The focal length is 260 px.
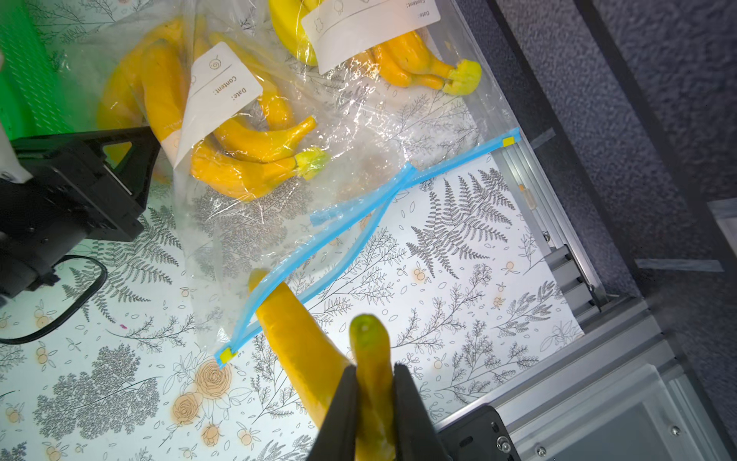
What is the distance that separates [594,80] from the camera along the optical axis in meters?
0.26

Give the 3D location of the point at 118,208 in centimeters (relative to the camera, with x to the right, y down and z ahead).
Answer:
(-18.7, -1.7, 19.0)

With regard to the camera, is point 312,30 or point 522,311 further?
point 522,311

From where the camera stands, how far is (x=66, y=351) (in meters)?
0.28

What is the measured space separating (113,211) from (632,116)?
1.449 ft

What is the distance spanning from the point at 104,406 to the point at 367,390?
370mm

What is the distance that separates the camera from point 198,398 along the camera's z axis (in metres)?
0.28

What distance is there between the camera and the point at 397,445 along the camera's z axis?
7.6 centimetres

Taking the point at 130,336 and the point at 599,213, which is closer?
the point at 130,336

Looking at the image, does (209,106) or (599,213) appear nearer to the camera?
(209,106)

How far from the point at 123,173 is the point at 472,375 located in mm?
387

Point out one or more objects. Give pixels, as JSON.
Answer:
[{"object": "clear zip-top bag", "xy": [278, 224]}, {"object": "single yellow banana", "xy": [303, 347]}]

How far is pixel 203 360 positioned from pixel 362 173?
266 millimetres

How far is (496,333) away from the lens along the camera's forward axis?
0.30 metres

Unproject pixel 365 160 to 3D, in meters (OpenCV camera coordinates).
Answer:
(-0.007, -0.080, 0.310)

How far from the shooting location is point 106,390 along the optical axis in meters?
0.28

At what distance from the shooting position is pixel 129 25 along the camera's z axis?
0.32 meters

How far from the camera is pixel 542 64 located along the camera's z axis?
30.0 cm
